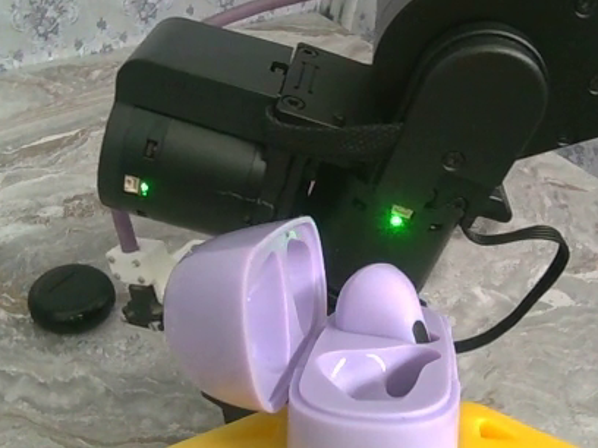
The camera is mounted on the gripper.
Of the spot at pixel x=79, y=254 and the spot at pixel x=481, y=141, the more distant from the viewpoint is the spot at pixel x=79, y=254.
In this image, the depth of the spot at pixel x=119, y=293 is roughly 39.8 cm.
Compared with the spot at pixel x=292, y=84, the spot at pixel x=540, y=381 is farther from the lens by 21.0 cm.
